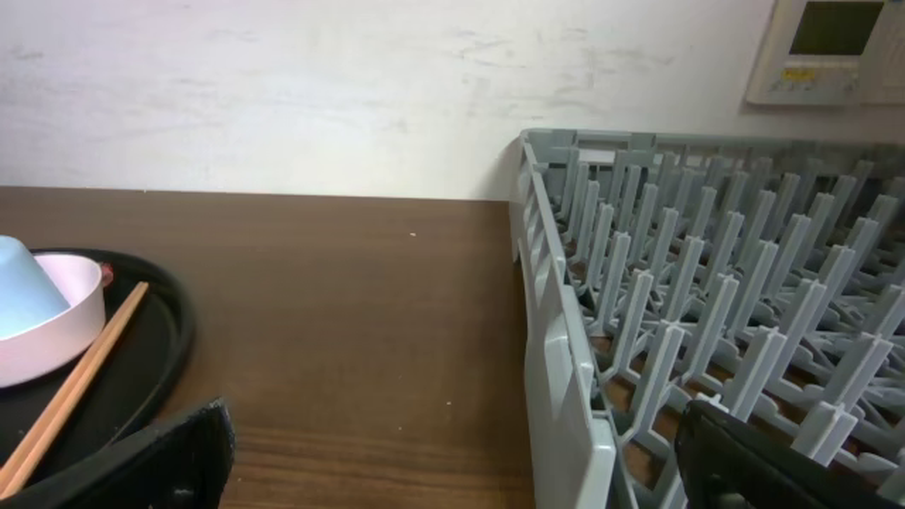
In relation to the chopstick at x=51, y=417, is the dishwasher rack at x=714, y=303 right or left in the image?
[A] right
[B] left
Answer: [A]
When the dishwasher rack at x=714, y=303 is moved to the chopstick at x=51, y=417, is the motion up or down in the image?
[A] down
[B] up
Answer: [A]
